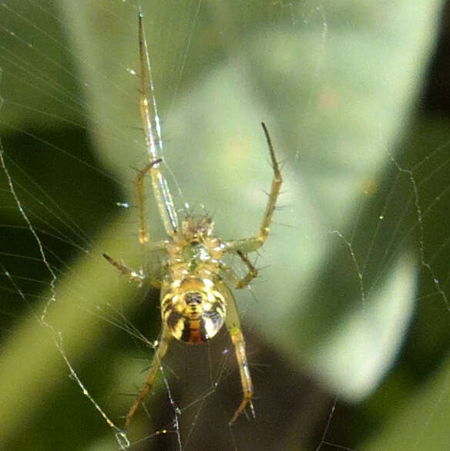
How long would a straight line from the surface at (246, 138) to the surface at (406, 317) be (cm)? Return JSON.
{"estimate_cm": 1.4}

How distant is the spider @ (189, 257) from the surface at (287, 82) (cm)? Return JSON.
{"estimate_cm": 1.2}

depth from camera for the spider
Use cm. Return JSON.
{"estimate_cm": 6.0}

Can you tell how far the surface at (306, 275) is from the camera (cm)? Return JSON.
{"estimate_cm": 6.3}

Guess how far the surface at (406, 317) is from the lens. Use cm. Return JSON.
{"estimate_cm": 6.4}

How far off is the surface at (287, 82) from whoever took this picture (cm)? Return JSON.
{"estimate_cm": 6.5}

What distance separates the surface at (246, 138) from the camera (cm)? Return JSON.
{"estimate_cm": 6.4}

